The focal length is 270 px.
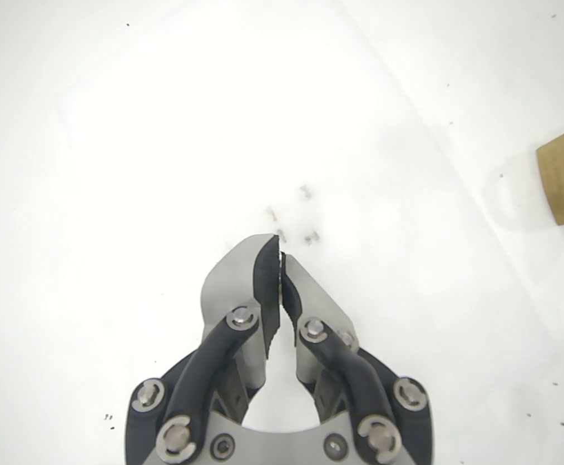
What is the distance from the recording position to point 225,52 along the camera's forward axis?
181mm

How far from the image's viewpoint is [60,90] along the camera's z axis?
200 mm

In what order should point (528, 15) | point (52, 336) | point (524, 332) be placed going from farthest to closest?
point (52, 336)
point (528, 15)
point (524, 332)

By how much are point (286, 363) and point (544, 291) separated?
15.3 centimetres

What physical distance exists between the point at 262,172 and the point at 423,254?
0.11m

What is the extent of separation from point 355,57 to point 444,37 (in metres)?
0.06

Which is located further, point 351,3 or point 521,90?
point 351,3

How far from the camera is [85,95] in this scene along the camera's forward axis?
0.20 meters

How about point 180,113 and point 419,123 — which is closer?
point 419,123

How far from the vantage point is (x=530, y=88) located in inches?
5.90

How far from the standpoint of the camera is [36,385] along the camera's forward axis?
18.0 cm

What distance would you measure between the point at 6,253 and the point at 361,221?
0.861 ft

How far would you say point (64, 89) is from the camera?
200 mm

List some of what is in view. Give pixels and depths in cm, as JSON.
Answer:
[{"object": "table", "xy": [119, 130], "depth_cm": 18.8}]

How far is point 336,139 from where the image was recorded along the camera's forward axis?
0.535ft

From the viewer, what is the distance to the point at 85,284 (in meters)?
0.18

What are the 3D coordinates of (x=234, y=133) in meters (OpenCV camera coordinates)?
(-0.030, -0.062, 0.174)

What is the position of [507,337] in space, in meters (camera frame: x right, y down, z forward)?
(0.126, 0.058, 0.135)
